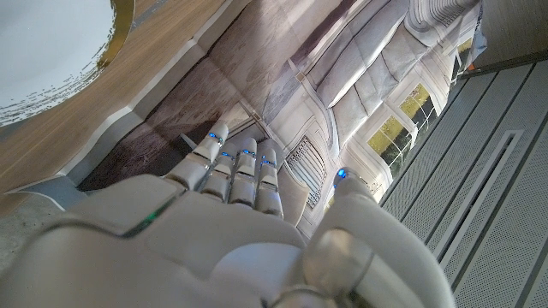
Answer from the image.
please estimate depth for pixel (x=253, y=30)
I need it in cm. 50.8 cm
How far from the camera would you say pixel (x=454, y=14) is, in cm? 82.4 cm
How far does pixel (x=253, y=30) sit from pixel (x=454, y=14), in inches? 37.0 in
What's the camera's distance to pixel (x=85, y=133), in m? 0.455 m
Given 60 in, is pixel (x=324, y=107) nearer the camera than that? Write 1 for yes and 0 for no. 1
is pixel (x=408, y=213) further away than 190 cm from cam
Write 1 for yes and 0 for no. 0
